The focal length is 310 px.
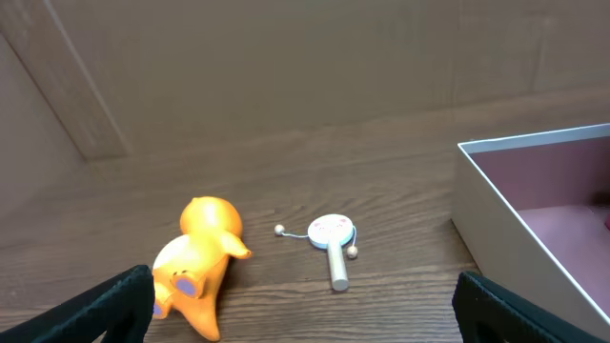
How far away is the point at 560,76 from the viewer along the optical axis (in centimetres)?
55.3

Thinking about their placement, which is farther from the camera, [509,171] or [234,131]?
[234,131]

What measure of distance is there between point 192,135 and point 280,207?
0.314 metres

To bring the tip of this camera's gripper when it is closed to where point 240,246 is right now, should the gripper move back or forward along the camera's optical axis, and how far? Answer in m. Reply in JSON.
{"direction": "forward", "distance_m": 0.186}

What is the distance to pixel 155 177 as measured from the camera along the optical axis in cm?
54.9

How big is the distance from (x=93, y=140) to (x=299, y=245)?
21.26 inches

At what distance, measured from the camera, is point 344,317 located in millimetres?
258

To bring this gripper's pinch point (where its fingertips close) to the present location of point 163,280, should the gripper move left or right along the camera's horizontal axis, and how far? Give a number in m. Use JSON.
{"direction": "left", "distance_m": 0.114}

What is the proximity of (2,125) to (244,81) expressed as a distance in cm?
41.7

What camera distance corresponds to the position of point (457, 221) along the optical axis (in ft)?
1.024

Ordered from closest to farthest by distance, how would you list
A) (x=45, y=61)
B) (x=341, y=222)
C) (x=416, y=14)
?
(x=341, y=222) < (x=416, y=14) < (x=45, y=61)

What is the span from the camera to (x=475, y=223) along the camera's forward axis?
10.64 inches

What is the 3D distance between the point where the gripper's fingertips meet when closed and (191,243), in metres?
0.195

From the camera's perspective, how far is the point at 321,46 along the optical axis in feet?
1.736

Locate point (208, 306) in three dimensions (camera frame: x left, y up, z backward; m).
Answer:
(0.081, -0.110, -0.253)

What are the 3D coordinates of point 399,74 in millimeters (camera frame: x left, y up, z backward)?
(-166, 175, -553)

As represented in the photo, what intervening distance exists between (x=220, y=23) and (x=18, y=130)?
1.349ft

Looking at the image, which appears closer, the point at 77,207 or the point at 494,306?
the point at 494,306

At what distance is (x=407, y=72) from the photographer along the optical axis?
55.0 cm

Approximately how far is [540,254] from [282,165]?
1.223 feet

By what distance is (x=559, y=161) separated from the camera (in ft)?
0.946

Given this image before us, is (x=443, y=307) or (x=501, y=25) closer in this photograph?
(x=443, y=307)

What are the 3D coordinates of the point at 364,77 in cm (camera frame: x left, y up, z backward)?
(-10.4, 17.0, -55.6)

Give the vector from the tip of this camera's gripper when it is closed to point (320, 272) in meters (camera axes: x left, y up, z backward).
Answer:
(-0.015, -0.064, -0.209)

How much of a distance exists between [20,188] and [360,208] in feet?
1.962

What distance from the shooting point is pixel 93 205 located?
1.647 ft

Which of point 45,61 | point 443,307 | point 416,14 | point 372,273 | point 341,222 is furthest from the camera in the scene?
point 45,61
